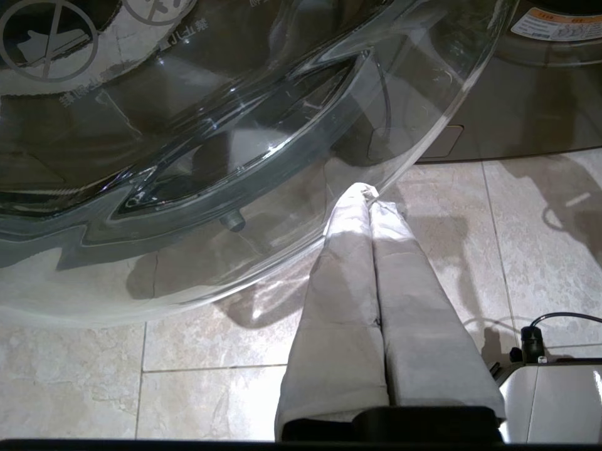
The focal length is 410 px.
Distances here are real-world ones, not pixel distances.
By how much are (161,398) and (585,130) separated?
94.6 cm

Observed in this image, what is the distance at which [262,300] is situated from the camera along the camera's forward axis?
0.783 m

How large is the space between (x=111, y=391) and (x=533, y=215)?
87.7 cm

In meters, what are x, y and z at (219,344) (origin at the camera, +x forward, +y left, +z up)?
(0.763, 0.148, -0.220)

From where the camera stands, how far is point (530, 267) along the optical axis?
764mm

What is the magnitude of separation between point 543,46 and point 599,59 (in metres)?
0.092

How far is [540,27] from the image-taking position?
21.41 inches

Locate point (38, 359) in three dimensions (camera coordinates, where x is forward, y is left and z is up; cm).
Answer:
(78.5, 48.4, -24.8)

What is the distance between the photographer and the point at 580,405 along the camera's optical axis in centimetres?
44.7

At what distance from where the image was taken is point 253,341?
76.0cm

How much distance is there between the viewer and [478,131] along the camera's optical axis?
73.0 cm

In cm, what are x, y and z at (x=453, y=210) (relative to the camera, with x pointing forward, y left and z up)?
(81.8, -31.2, 3.2)

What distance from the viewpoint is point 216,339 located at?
0.767m

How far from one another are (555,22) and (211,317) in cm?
73.0

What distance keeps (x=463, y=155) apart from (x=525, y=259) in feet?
0.790

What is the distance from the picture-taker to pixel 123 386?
2.478 ft

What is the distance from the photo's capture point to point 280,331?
29.98 inches

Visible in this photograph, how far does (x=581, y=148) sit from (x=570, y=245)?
0.730 feet
